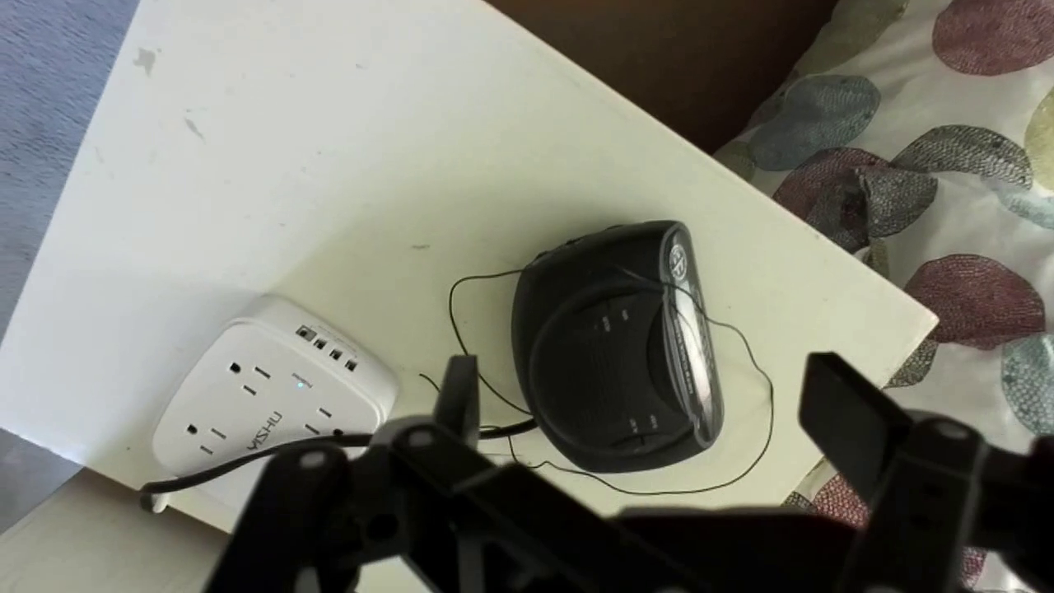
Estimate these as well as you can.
(1) Tell me how wide the radio is. In centimeters, please.
Solution: 10.6 cm
(2) Between the bed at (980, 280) and the radio, which is further from where the shot was taken?
Solution: the bed
(3) camera to the strip distance pls
In centimeters, please.
Solution: 31.5 cm
(4) Straight-line distance, the strip at (277, 386) to the bed in centimeters?
Solution: 58.9 cm
